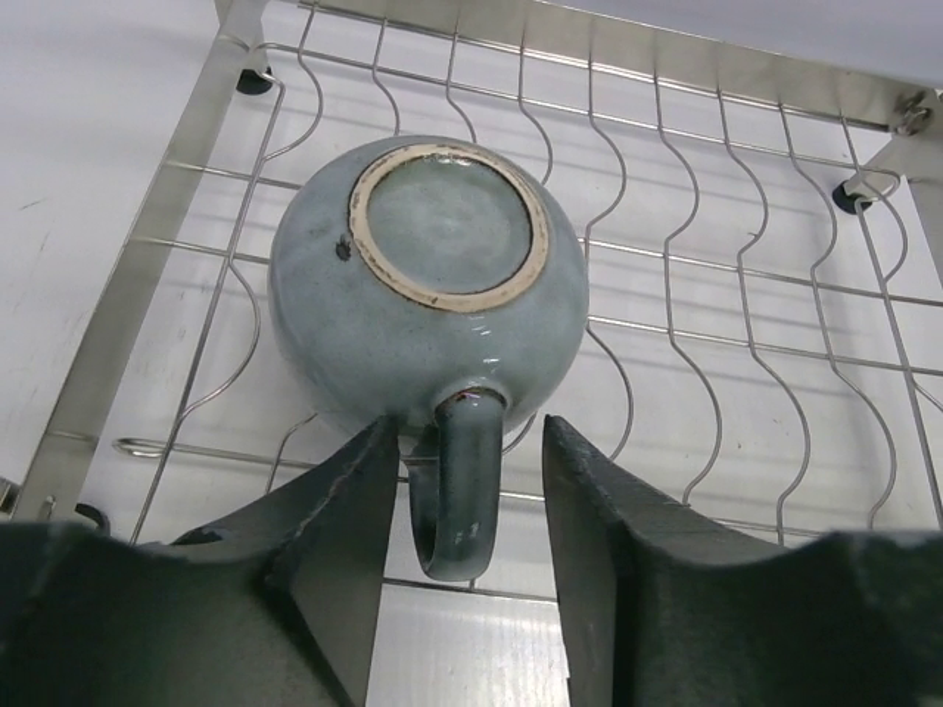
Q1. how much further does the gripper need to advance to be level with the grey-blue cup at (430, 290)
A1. Still 2.0 cm.

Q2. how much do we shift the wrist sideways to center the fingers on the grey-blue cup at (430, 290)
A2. Roughly 1.0 cm left for the grey-blue cup at (430, 290).

